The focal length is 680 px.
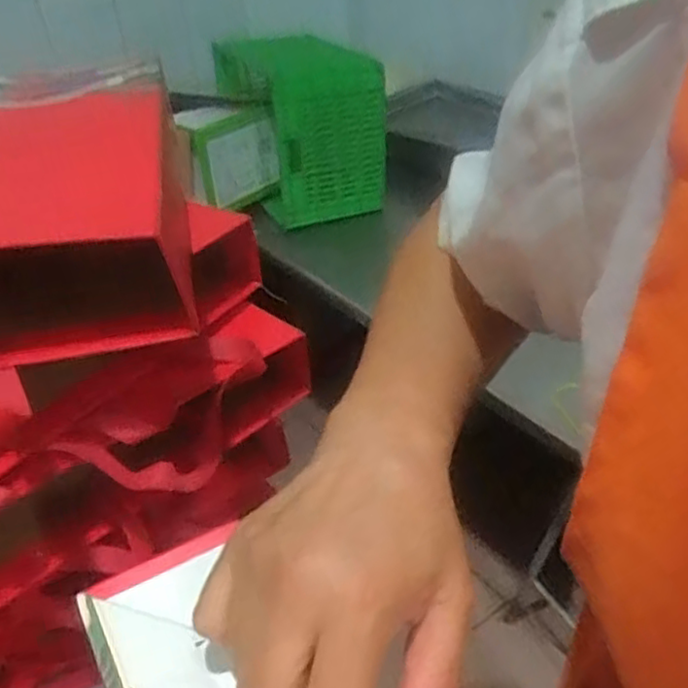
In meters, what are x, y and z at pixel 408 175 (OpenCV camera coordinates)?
(0.140, -0.365, 1.482)

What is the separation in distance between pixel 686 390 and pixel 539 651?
1318 mm

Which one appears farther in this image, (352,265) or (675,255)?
(352,265)

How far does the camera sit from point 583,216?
0.26 m

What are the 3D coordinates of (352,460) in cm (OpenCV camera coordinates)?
(0.3, 4.8, 28.5)

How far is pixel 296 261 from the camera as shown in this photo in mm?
1398

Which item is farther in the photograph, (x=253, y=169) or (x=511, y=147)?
(x=253, y=169)

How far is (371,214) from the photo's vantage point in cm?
144.7

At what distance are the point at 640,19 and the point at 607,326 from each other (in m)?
0.10

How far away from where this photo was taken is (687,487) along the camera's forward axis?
215 millimetres

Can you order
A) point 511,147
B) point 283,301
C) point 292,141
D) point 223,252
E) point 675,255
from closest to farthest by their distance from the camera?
point 675,255 < point 511,147 < point 223,252 < point 283,301 < point 292,141

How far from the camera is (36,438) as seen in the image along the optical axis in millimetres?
492

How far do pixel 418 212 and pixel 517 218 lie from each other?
128.3 cm

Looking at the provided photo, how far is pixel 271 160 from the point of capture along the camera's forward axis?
1413 mm

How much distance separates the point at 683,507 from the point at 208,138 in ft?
3.81

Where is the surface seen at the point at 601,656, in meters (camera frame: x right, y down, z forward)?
(0.156, 0.190, 0.417)

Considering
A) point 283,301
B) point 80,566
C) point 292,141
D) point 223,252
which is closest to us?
point 80,566

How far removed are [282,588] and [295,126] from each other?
3.551 ft

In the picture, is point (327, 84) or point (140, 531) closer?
point (140, 531)

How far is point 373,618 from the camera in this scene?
0.24 m

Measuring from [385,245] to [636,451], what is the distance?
128.9 centimetres

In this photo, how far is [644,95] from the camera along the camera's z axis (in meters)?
0.23

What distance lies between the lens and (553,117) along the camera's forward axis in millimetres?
255
